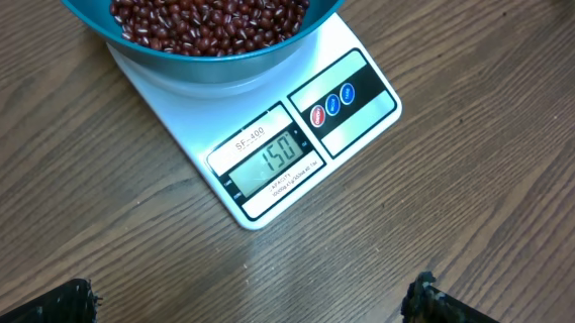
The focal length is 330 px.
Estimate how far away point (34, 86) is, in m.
0.236
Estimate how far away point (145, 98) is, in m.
0.222
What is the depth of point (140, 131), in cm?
23.8
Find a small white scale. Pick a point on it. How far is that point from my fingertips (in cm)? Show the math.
Where the fingertips would meet: at (252, 298), depth ≈ 9.5 cm
Small white scale: at (268, 130), depth ≈ 22.7 cm
Ahead = object depth - fingertip depth = 22.7 - 9.5 = 13.2 cm
Right of the fingertips ≈ 1.0 cm
Down from the fingertips ≈ -7.0 cm
Distance = √(ahead² + right² + down²) = √(13.2² + 1.0² + (-7.0)²) = 15.0 cm
